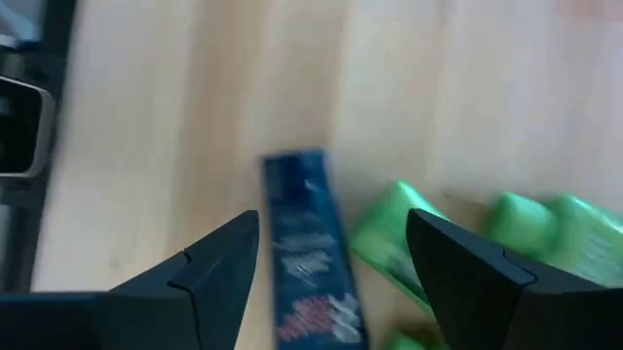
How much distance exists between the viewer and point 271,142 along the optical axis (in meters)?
0.156

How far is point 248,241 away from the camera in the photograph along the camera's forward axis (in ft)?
0.303

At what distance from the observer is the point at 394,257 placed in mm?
127

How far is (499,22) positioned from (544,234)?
9.9 centimetres

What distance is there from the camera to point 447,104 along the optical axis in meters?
0.151

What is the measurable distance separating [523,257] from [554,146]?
4.18 inches

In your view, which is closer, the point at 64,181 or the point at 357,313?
the point at 357,313

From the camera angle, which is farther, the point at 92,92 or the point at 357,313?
the point at 92,92

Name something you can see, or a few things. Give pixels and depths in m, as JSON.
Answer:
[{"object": "green bottles", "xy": [390, 233], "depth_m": 0.126}, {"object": "tube", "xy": [307, 254], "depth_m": 0.134}]

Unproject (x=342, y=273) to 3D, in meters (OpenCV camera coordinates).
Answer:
(0.014, 0.043, 0.138)

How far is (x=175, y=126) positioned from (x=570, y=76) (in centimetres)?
19.1

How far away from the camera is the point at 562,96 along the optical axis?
0.482 feet

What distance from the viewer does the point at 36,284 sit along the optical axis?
0.165 meters

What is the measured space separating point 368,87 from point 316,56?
3.0 cm

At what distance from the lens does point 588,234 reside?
0.397 feet

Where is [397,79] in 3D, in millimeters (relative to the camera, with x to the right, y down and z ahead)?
(42, -46, 152)

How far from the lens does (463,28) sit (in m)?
0.151
